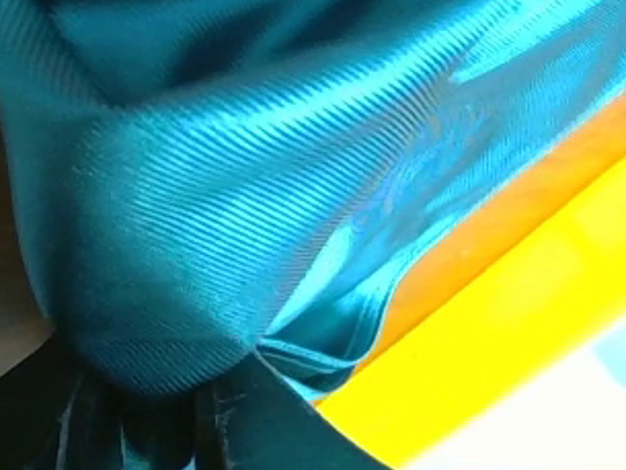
is the point at [31, 368] closer than 18 centimeters to the camera

Yes

closer to camera: the point at [27, 79] or the point at [395, 140]? Use a full sentence.

Of the point at [27, 79] and the point at [395, 140], the one in front from the camera's view is the point at [27, 79].

Would the point at [122, 202] be more than 20 centimeters from the camera in this shot?

No

Would you say the point at [452, 64] sits under 4.2 centimeters away from the camera?

No

